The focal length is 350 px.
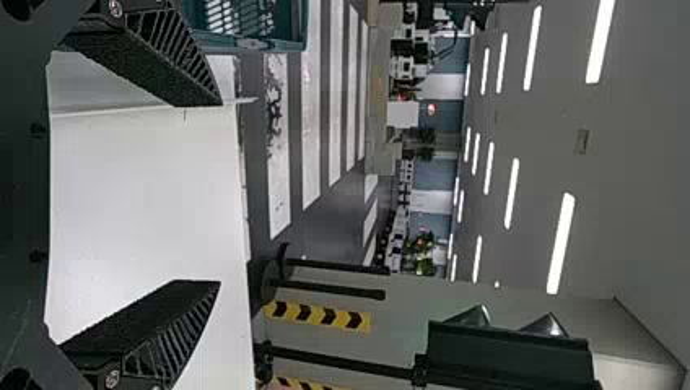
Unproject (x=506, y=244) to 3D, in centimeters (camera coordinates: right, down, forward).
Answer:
(286.8, 91.1, 623.8)

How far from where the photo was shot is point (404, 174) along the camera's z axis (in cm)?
1306.0

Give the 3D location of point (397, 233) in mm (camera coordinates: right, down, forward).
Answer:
(1621, 1227, 10876)

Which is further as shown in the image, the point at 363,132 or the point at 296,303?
the point at 363,132

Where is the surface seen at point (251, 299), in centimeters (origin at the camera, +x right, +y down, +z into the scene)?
(-64.8, 73.8, 243.6)

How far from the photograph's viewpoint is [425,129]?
1269.8 cm

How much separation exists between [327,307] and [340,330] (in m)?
0.243

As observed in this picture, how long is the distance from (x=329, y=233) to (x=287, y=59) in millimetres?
2338

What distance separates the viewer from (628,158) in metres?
2.795

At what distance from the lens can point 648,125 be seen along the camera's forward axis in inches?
101.91

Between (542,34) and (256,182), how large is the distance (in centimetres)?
509.3

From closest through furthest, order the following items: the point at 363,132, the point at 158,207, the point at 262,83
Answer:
the point at 158,207
the point at 262,83
the point at 363,132

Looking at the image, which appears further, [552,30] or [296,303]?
[552,30]

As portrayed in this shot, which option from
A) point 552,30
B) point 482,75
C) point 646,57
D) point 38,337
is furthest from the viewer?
point 482,75

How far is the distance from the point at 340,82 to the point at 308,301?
9.029ft

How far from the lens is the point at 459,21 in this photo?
5.900m

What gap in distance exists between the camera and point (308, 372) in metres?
2.698

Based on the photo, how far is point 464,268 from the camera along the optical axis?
33.840 ft

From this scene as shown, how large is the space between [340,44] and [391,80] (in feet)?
16.905

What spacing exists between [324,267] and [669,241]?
239.6 cm

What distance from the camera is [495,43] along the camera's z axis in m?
8.681

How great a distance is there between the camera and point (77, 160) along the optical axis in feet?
1.128

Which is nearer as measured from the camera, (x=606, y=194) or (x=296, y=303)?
(x=296, y=303)
